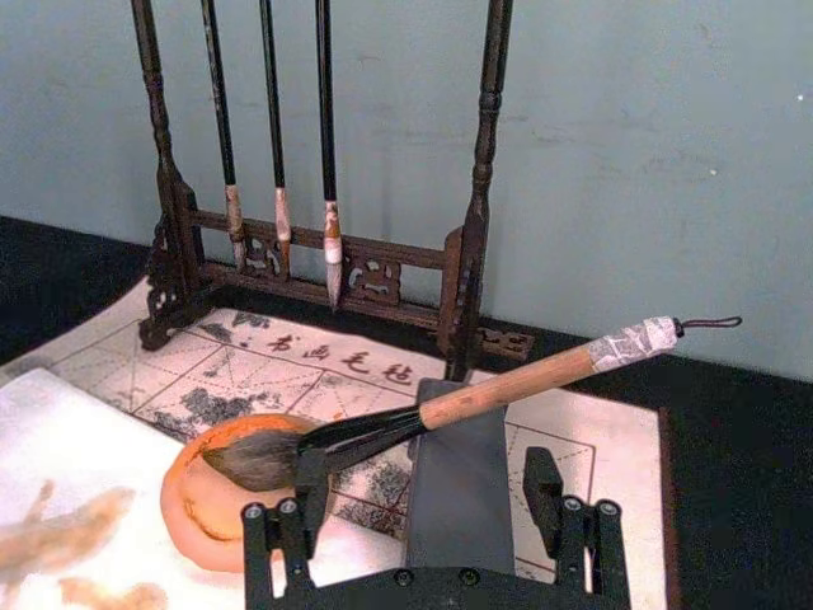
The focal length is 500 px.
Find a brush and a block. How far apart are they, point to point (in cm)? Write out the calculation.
Brush: pixel (510, 385), depth ~ 21.3 cm
Block: pixel (457, 489), depth ~ 22.2 cm
Offset in the image plane ~ 5.2 cm
Depth offset = 22.2 - 21.3 = 0.9 cm
Distance = sqrt(offset in the image plane**2 + depth offset**2) = sqrt(5.2**2 + 0.9**2) = 5.3 cm
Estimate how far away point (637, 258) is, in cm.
40.7
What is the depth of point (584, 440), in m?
0.329
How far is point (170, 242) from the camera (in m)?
0.404
